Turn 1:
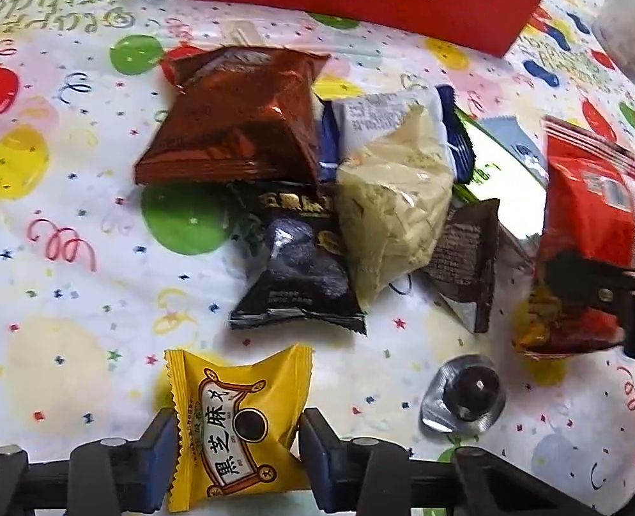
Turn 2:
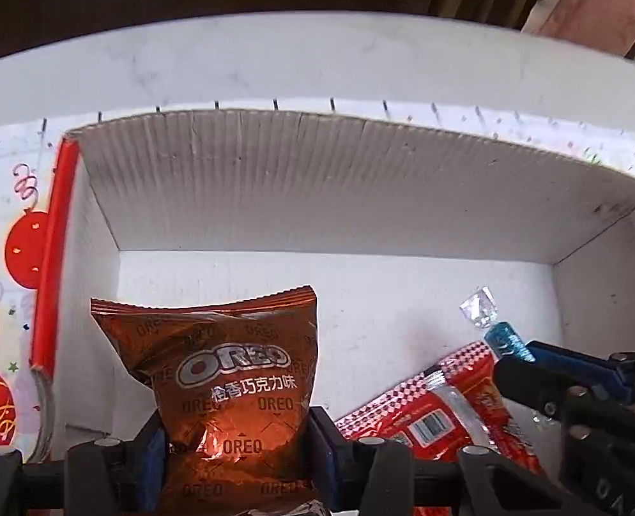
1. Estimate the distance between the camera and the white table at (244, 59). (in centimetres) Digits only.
32.0
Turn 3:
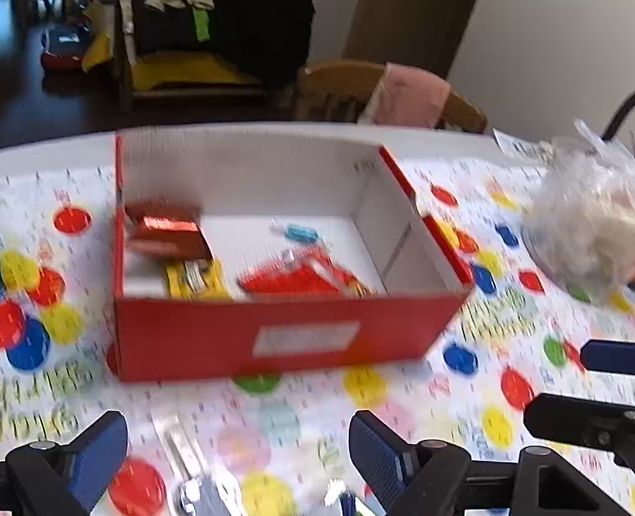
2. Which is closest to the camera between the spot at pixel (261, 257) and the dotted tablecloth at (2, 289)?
dotted tablecloth at (2, 289)
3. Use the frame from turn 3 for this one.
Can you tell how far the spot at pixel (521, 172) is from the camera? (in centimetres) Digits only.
84.5
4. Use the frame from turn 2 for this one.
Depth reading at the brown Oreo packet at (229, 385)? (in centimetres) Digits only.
13.4
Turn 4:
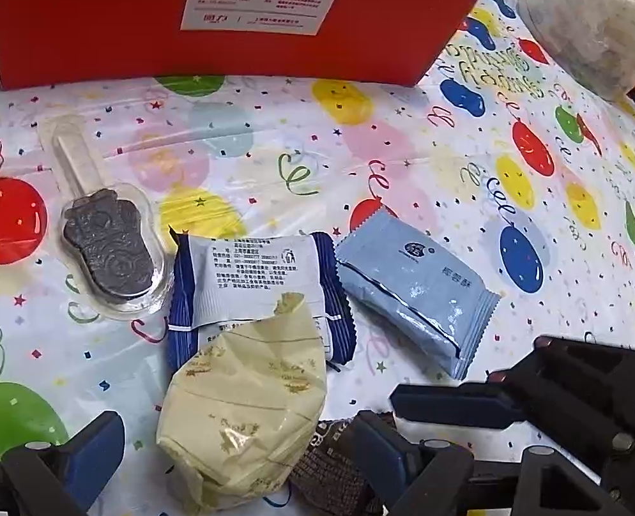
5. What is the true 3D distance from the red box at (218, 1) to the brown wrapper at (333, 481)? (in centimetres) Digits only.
23.0
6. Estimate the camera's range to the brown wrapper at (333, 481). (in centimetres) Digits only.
16.7
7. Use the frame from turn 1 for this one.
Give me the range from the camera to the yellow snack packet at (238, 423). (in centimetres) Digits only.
13.9
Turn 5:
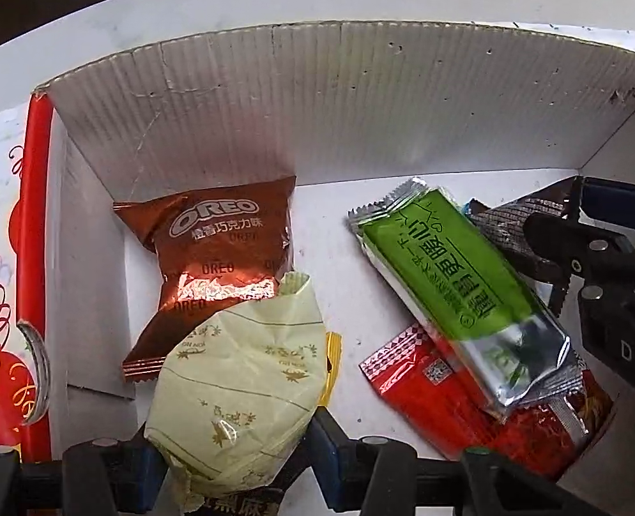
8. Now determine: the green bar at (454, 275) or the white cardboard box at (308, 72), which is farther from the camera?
green bar
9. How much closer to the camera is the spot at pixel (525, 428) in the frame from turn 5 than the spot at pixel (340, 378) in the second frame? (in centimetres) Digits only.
5.9
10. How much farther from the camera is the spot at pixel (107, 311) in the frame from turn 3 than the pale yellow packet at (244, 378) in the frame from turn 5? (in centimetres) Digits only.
26.1
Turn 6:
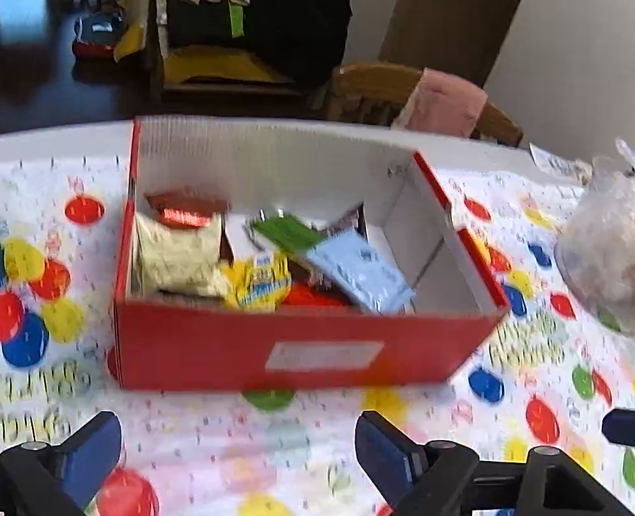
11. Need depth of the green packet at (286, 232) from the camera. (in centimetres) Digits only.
45.7
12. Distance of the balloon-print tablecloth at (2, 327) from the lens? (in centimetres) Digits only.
32.0
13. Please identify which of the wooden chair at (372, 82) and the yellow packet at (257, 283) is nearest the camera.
yellow packet
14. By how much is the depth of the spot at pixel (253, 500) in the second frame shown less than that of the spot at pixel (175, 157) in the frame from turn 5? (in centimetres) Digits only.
8.5
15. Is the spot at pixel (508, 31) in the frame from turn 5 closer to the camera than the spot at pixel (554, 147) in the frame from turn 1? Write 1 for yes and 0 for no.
1
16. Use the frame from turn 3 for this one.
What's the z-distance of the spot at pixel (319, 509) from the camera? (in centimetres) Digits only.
28.8
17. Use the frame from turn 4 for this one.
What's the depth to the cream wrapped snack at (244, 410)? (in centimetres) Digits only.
13.8
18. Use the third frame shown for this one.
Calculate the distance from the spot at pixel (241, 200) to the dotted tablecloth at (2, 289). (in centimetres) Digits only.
26.6
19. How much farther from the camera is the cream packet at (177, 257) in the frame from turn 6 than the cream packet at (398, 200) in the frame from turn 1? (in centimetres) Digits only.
16.3
